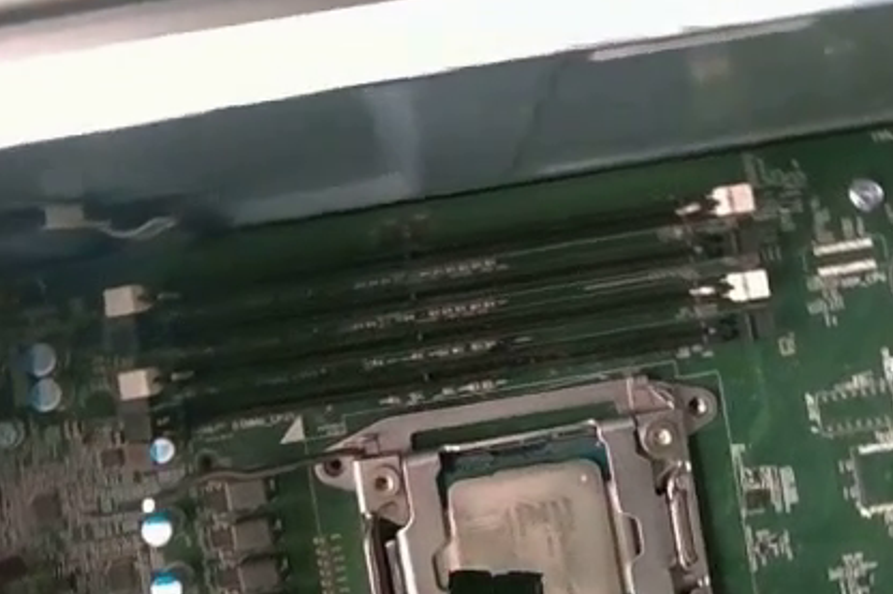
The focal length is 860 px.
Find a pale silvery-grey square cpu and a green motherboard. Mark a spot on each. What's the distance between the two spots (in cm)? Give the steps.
Pale silvery-grey square cpu: pixel (539, 517), depth ≈ 20.8 cm
Green motherboard: pixel (129, 455), depth ≈ 21.8 cm
Difference in the image plane ≈ 10.5 cm
Depth difference = 21.8 - 20.8 = 1.0 cm
Total distance = √(difference in the image plane² + depth difference²) = √(10.5² + 1.0²) = 10.5 cm
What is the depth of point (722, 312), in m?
0.212
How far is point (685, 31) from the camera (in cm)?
7.1
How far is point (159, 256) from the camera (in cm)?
21.8
